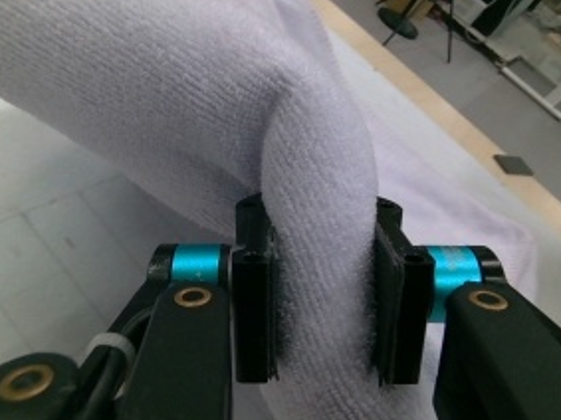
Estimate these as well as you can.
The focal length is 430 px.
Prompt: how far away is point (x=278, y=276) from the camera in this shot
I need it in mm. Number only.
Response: 81

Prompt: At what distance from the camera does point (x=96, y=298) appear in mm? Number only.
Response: 130

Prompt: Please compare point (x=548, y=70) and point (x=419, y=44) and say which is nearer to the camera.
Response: point (x=419, y=44)

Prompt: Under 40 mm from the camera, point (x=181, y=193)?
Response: no

